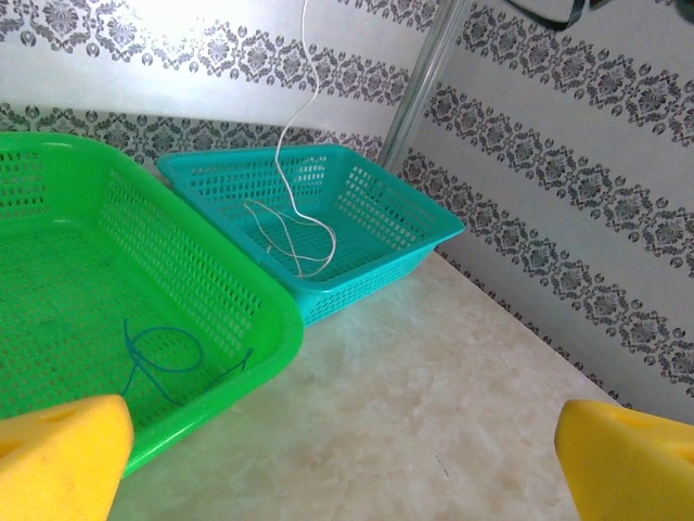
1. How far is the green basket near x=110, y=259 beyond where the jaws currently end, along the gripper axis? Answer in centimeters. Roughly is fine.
about 34 centimeters
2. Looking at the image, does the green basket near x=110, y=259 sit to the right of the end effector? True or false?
false
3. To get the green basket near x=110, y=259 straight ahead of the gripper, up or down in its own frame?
down
